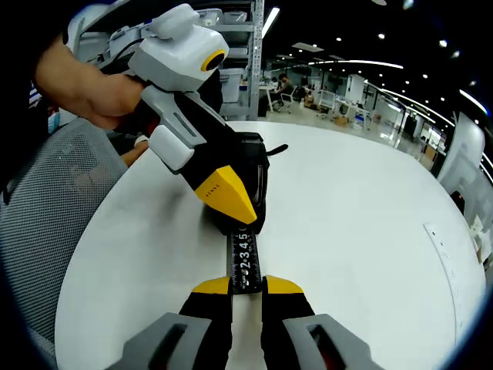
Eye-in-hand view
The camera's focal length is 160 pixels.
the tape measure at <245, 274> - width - 0.021 m
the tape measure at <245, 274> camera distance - 0.112 m
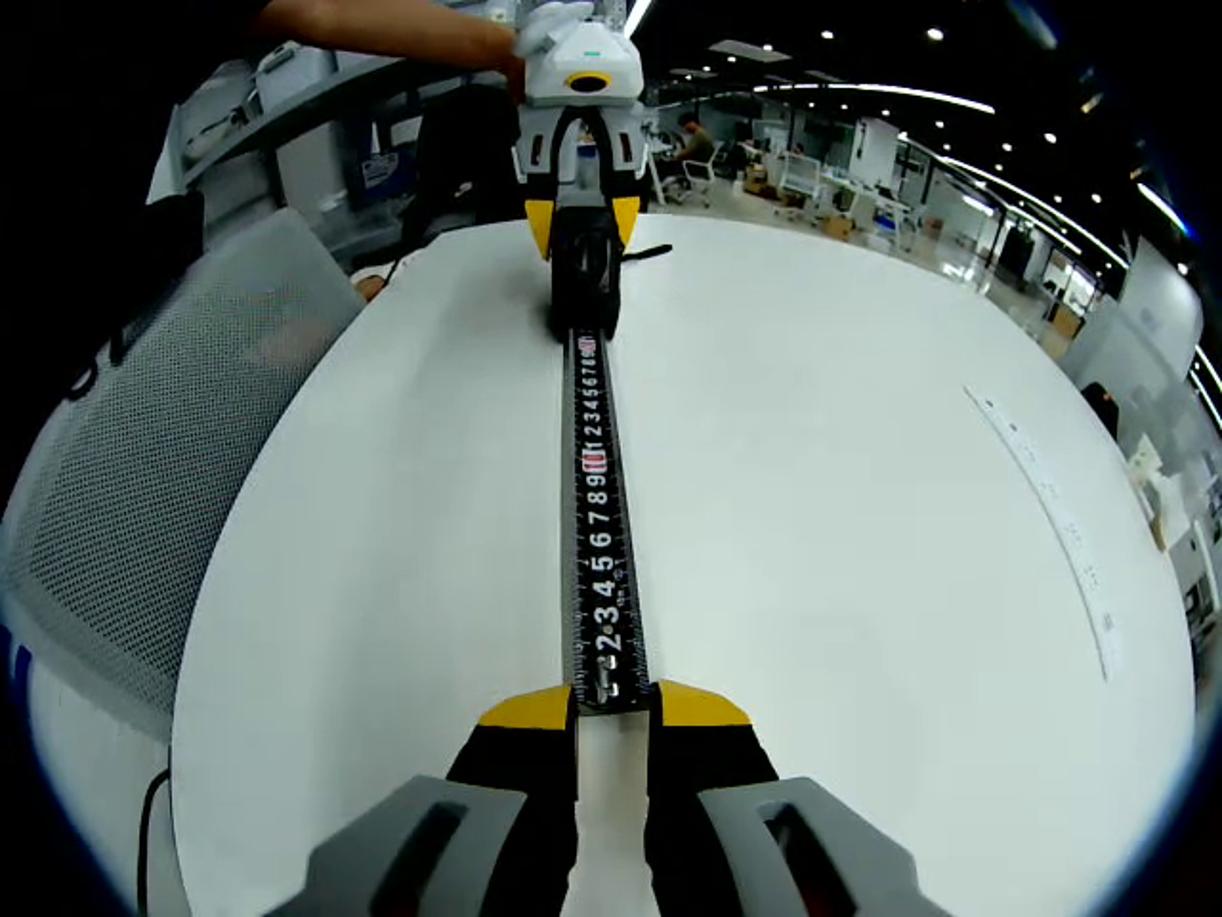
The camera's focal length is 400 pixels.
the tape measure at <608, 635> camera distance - 0.126 m
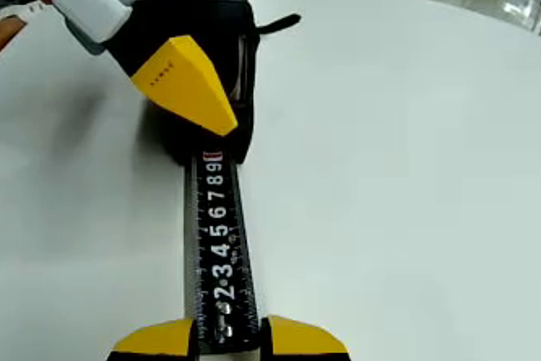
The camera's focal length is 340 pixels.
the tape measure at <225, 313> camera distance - 0.113 m
